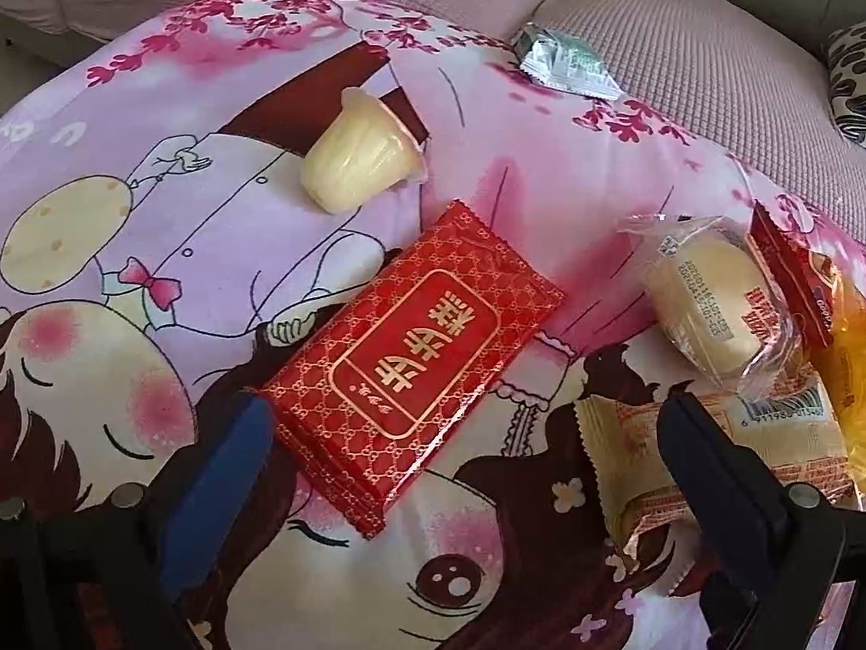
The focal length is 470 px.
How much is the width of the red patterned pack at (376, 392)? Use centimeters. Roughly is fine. 5 cm
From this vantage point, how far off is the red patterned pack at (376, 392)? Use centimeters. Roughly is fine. 14 cm
